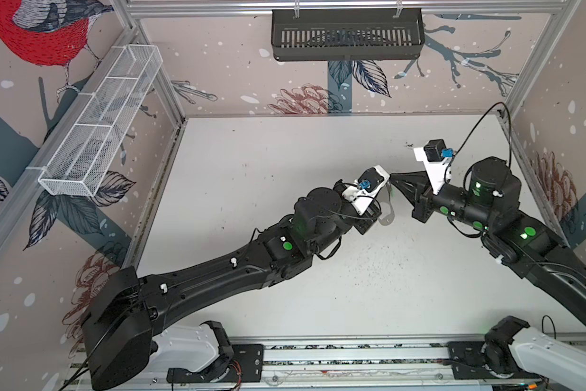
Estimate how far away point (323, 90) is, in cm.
123.0
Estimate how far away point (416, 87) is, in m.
1.220
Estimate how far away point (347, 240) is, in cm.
94.1
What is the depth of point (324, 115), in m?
1.299
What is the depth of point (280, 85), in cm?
120.4
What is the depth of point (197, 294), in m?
0.460
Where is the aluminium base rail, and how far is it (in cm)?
(310, 377), 73.6 cm
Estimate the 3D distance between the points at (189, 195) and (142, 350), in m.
0.653
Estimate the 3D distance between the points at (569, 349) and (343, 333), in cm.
43.6
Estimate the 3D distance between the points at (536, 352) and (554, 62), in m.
0.811
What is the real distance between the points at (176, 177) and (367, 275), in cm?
66.0
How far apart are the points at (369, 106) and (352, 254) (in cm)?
56.6
